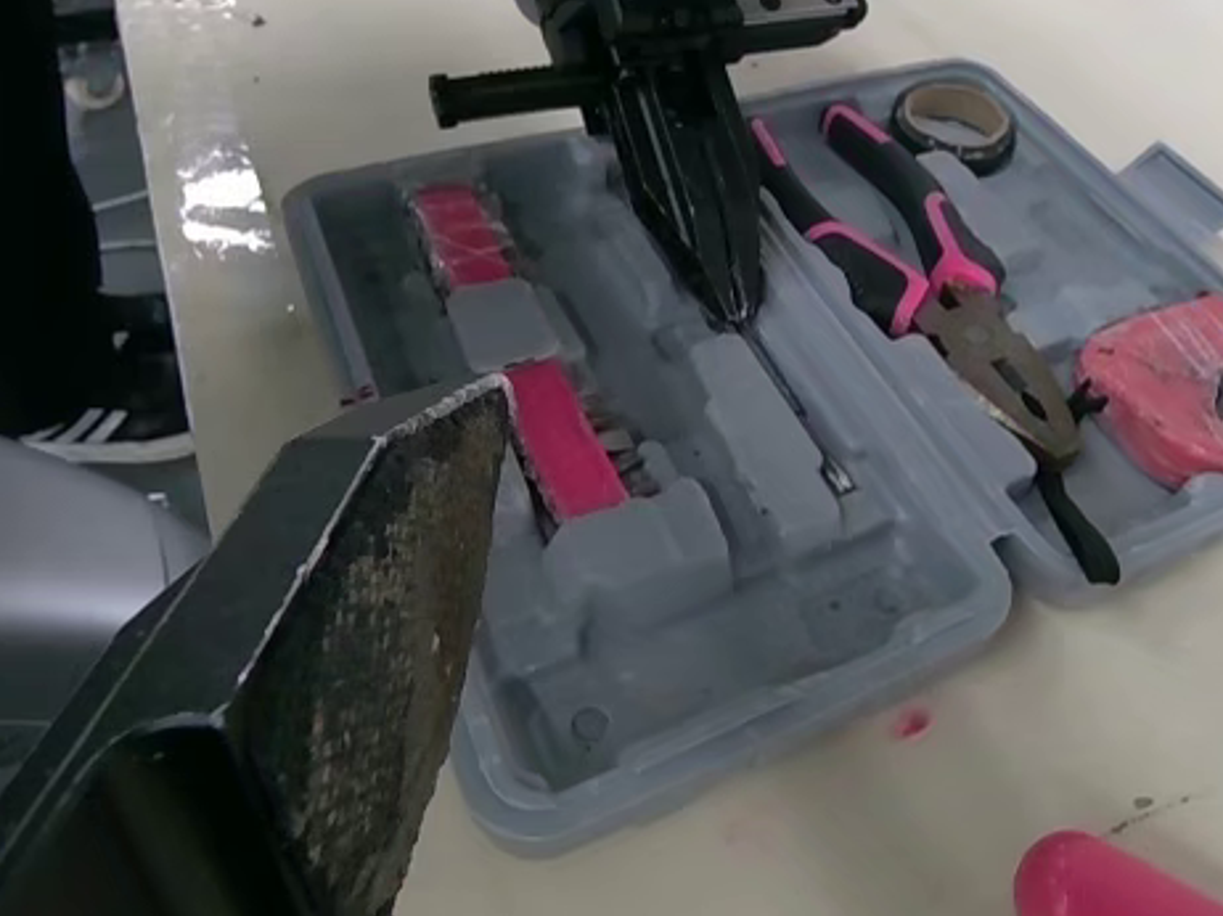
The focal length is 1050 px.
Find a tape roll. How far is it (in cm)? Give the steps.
Pixel: (964, 120)
Opposite edges: (897, 102), (1014, 144)
Size in pixels = sqrt((1014 - 897)**2 + (144 - 102)**2) = 124 px
Real size ~ 4.2 cm
Distance from the camera = focal length * real size / size in pixels = 1050 * 4.2 / 124 = 35.6 cm
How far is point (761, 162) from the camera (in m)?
0.322
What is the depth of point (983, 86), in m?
0.375
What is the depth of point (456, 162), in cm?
30.8
